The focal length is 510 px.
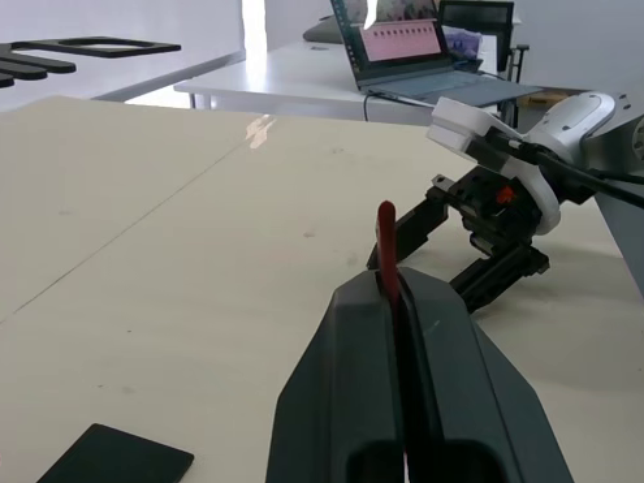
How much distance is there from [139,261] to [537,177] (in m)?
0.28

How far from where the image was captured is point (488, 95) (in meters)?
1.00

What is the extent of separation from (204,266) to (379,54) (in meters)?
0.84

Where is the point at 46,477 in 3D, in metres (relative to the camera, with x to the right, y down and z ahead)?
(-0.116, 0.099, 0.220)

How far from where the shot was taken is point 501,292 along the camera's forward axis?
31.3cm

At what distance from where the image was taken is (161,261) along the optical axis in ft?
1.26

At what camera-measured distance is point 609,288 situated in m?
0.34

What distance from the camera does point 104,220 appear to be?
445mm

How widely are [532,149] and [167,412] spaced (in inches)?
9.73

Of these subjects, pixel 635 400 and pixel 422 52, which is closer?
pixel 635 400

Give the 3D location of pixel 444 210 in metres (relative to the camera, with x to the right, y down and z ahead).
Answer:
(0.085, -0.022, 0.355)

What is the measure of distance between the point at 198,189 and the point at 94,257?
0.456 ft

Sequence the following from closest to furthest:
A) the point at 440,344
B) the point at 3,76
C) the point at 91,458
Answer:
the point at 440,344
the point at 3,76
the point at 91,458

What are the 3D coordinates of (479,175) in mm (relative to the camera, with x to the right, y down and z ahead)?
(102, -43, 329)

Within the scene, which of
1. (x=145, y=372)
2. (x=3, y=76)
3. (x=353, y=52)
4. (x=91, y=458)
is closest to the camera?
(x=3, y=76)

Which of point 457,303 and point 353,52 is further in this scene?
point 353,52

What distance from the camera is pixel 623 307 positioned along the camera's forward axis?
320mm

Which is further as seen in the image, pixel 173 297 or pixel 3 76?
pixel 173 297

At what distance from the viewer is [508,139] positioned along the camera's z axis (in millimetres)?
295

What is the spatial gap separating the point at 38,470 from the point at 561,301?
0.30 m

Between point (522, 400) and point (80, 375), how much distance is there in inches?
10.64

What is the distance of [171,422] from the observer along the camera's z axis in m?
0.25

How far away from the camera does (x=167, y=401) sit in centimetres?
26.2
